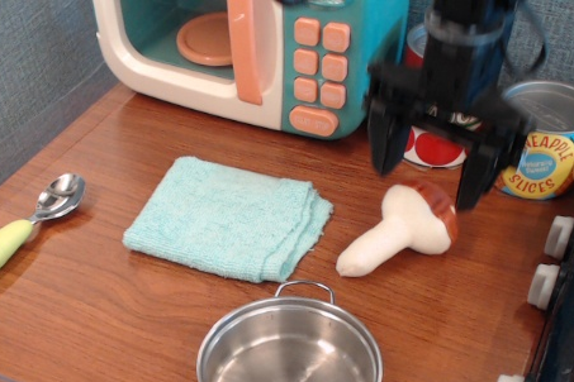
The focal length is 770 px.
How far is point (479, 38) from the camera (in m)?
0.386
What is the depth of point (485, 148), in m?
0.423
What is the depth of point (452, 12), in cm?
38.8
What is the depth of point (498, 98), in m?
0.430
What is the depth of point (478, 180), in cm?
43.6
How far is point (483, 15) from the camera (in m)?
0.381
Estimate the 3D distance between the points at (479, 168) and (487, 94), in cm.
4.2
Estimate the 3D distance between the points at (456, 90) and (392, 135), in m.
0.061
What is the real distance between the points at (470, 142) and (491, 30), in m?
0.066
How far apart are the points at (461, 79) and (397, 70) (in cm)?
5.1
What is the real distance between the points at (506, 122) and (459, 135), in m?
0.031
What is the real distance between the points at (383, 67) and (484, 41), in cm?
7.4
